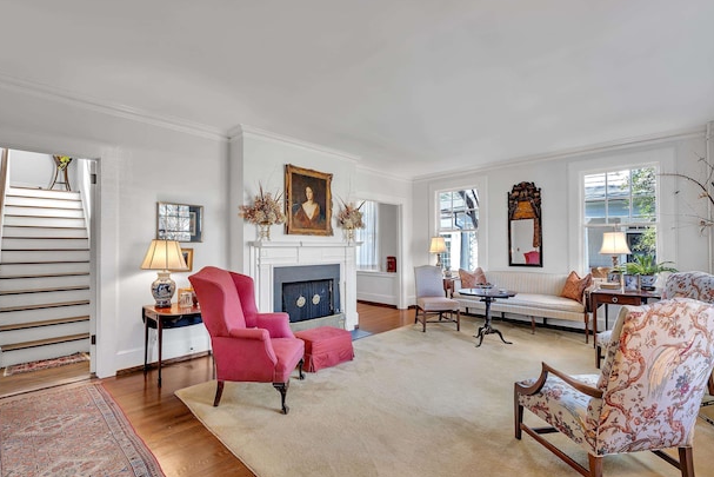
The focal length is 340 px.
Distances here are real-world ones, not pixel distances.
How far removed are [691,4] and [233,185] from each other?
13.9 feet

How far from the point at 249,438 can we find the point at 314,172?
11.3 feet

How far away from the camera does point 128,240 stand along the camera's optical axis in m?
3.56

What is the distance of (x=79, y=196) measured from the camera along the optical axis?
5688mm

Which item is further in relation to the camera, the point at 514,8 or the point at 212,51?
the point at 212,51

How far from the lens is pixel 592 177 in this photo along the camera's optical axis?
5194 mm

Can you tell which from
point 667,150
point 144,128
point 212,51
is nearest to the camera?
point 212,51

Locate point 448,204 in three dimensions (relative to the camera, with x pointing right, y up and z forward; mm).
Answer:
(1811, 668, 6790)

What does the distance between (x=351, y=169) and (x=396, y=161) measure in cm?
88

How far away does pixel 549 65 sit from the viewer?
2.79 m

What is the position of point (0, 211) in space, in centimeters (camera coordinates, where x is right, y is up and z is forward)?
(-458, 34, 446)

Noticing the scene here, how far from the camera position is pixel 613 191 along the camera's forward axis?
5.01 meters

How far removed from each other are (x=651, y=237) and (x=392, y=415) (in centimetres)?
453

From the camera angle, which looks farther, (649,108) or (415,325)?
(415,325)

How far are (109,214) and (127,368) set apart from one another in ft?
5.13

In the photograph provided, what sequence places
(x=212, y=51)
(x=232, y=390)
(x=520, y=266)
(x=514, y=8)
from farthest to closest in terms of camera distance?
1. (x=520, y=266)
2. (x=232, y=390)
3. (x=212, y=51)
4. (x=514, y=8)

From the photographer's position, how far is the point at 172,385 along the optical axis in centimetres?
317

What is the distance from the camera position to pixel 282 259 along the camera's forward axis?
4463 millimetres

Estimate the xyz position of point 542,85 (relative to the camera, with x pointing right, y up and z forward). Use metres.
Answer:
(1.68, 1.38, 3.13)

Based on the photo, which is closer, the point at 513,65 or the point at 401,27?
the point at 401,27

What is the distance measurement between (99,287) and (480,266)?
555 cm

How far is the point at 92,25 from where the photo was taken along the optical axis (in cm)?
227

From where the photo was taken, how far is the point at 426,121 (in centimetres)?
404
